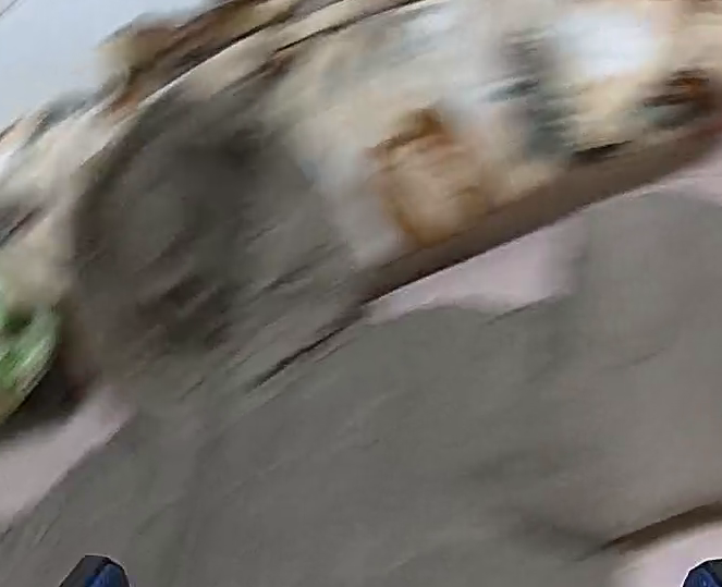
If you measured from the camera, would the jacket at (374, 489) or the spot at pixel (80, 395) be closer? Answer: The jacket at (374, 489).
